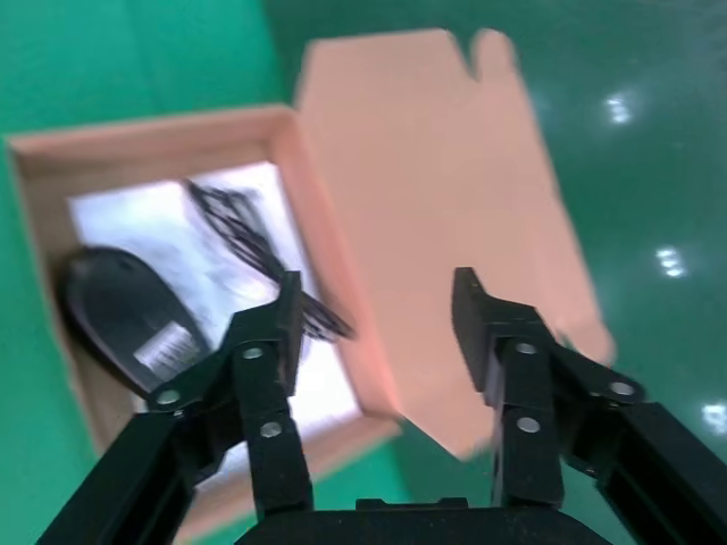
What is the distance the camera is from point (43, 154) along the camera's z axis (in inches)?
12.23

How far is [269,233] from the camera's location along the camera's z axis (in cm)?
40.5

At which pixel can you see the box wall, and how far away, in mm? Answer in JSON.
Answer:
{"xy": [48, 227], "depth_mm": 318}

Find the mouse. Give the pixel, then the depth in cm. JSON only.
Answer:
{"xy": [128, 319], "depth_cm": 30.8}

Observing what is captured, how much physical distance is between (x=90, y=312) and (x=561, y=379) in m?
0.279

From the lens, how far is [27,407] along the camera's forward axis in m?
0.296

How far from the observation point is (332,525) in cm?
6.9

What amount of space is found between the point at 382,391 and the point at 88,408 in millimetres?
214

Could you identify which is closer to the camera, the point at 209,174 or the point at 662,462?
the point at 662,462

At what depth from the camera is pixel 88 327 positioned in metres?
0.294

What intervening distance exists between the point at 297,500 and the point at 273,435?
0.016 m

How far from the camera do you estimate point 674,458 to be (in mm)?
88

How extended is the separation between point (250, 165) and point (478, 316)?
0.316 metres

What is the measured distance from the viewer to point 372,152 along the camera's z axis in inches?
16.86

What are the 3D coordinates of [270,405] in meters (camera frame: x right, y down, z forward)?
(-0.018, 0.026, 0.097)

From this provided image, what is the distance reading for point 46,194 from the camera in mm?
321

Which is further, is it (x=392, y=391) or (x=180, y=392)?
(x=392, y=391)

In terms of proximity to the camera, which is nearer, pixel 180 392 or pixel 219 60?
pixel 180 392

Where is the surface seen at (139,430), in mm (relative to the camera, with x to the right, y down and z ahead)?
(-42, 30, 92)
